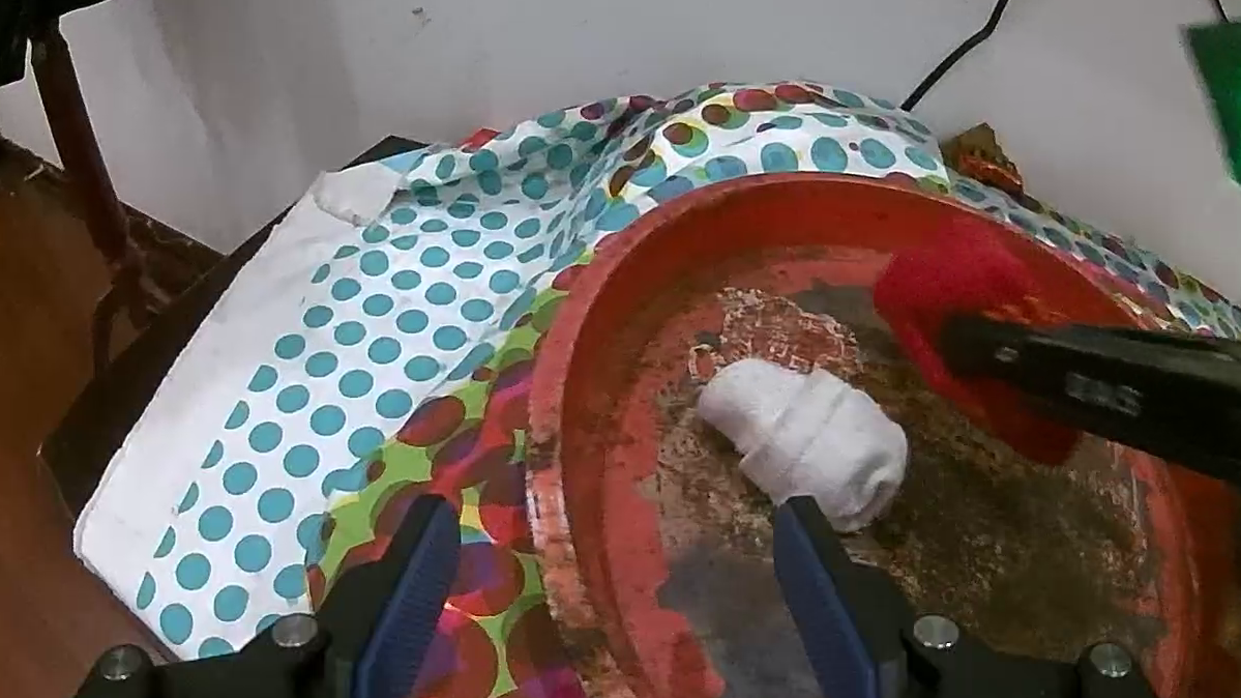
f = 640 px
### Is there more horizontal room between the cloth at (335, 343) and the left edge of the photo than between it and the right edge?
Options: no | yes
no

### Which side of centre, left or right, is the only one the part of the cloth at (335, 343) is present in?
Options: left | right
left

